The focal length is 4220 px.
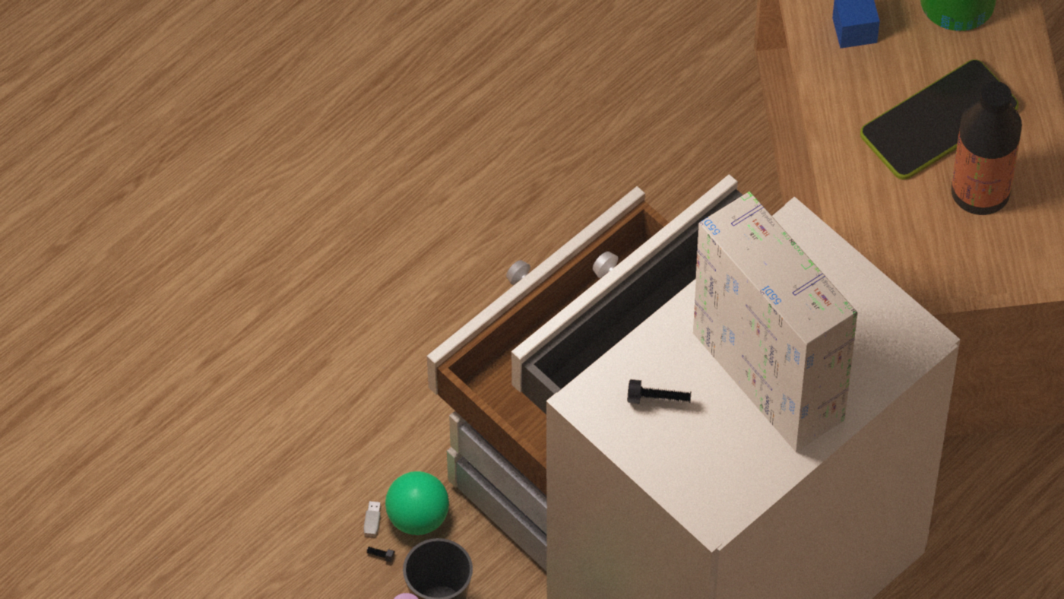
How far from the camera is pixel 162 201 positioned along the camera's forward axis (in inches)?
182.76

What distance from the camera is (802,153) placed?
15.263ft

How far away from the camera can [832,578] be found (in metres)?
4.244

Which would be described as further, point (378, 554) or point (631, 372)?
point (378, 554)

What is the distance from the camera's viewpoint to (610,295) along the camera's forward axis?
161.89 inches

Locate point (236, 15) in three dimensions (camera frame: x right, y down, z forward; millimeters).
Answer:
(-333, -321, 4770)

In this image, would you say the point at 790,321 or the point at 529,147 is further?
the point at 529,147

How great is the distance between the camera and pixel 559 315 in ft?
13.409

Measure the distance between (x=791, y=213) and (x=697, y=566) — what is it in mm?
378

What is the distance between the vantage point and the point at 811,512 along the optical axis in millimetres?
4059

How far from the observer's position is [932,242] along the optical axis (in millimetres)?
4307

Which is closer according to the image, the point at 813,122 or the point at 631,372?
the point at 631,372

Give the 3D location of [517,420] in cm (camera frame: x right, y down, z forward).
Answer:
(-1.5, 12.3, 429.0)

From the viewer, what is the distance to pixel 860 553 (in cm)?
425.6

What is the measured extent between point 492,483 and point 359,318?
0.258 meters

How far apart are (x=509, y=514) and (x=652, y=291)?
33.4cm

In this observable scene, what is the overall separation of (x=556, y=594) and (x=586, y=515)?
230mm
